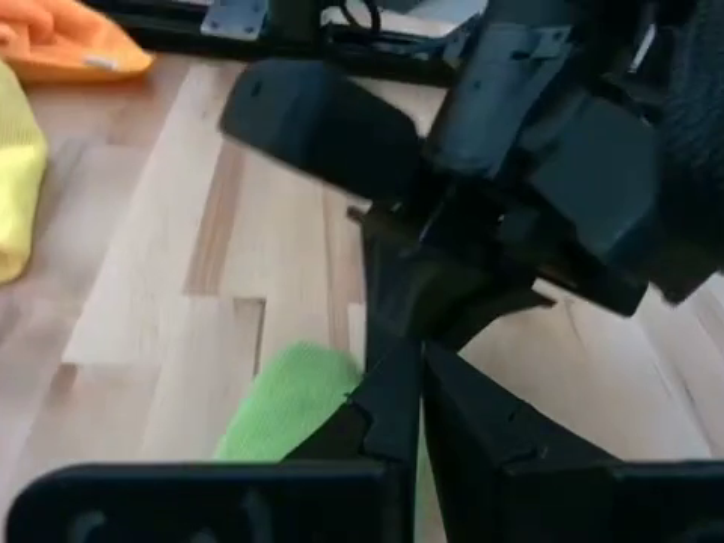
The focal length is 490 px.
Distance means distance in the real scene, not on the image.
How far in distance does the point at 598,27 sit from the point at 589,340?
0.589 ft

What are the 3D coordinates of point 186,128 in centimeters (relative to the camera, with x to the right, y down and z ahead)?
(-12.7, -10.3, 35.8)

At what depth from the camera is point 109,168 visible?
12.46 inches

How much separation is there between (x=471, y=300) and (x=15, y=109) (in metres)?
0.31

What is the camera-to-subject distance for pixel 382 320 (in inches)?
7.31

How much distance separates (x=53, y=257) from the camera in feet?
0.85

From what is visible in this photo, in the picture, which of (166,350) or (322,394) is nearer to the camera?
(322,394)

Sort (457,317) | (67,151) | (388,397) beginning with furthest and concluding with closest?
(67,151) > (457,317) > (388,397)

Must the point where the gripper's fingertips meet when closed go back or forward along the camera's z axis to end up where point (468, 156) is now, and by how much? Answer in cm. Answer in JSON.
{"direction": "forward", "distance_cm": 4.5}

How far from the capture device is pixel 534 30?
14.9 centimetres

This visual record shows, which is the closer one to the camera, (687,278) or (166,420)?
(687,278)

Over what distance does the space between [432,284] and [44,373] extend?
174mm

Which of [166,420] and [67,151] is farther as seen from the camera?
[67,151]

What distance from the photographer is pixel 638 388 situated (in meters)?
0.26

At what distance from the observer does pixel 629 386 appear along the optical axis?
0.26m

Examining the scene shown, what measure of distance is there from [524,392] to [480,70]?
0.518 feet

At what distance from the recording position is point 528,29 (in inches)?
5.94

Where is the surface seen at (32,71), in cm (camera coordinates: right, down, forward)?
(-23.8, -14.4, 35.8)

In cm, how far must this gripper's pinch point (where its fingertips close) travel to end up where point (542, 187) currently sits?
6.8

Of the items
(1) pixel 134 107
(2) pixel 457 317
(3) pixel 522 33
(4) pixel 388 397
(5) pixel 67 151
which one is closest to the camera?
(4) pixel 388 397

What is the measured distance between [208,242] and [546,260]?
0.624 feet

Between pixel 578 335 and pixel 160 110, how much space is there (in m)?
0.33

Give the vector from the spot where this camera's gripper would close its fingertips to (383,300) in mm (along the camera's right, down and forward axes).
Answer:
(-5, -9, 77)

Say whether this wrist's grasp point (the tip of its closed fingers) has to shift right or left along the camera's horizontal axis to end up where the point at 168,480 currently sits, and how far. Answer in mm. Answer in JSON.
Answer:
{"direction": "left", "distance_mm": 27}

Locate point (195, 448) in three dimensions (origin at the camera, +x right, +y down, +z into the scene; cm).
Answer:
(-6.8, 7.3, 20.1)

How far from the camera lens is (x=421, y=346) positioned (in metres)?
0.10

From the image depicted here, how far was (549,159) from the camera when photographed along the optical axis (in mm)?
143
